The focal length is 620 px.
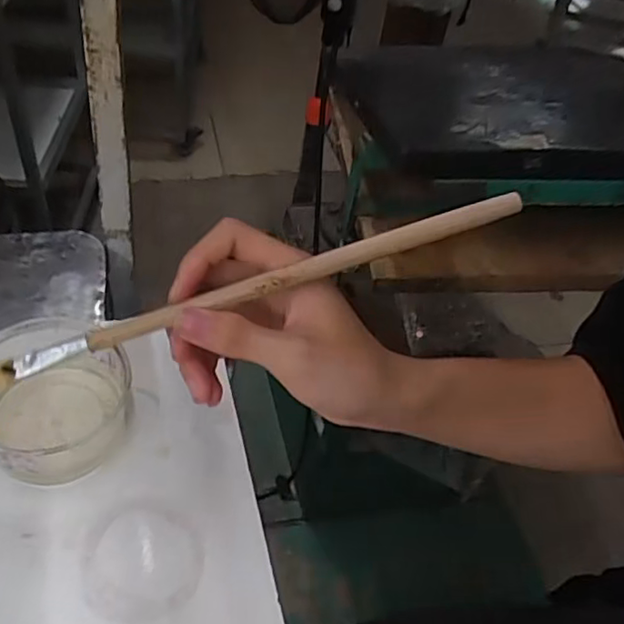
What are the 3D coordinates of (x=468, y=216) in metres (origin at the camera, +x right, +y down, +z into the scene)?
(0.068, -0.043, 0.287)

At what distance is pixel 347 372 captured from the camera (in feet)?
0.951

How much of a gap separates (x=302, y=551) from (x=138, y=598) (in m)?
0.687

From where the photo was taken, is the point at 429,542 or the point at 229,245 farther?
the point at 429,542

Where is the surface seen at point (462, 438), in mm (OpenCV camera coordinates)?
(81, 69, 356)

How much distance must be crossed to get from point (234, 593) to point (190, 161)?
1726 mm

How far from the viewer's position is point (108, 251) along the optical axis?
0.636 m

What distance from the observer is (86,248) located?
2.028 ft

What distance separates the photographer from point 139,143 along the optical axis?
1.856 meters

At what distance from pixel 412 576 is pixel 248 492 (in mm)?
714

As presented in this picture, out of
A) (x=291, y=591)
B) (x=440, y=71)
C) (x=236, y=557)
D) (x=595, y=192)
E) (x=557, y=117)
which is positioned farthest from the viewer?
(x=291, y=591)

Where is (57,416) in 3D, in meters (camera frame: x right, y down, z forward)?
(-0.196, 0.080, 0.458)

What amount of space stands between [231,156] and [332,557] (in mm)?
1253

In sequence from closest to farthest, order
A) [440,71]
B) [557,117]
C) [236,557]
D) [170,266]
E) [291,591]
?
1. [236,557]
2. [557,117]
3. [440,71]
4. [291,591]
5. [170,266]

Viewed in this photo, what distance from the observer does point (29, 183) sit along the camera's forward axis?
1.233m

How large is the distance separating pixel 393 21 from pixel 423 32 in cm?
4.8

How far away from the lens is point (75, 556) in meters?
0.406

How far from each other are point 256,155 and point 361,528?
120.9 centimetres

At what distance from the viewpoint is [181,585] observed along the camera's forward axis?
40.5cm

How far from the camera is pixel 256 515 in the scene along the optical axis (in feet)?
1.445

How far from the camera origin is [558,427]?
1.185ft

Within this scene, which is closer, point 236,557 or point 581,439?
point 581,439

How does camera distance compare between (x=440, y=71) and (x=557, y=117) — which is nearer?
(x=557, y=117)
